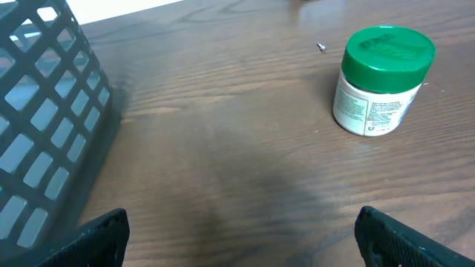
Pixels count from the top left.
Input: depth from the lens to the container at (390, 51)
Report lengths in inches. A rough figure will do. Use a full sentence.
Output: The container at (390, 51) is at a depth of 8 inches.
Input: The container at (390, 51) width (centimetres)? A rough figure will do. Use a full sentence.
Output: From the image, the width of the container at (390, 51) is estimated at 7 centimetres.
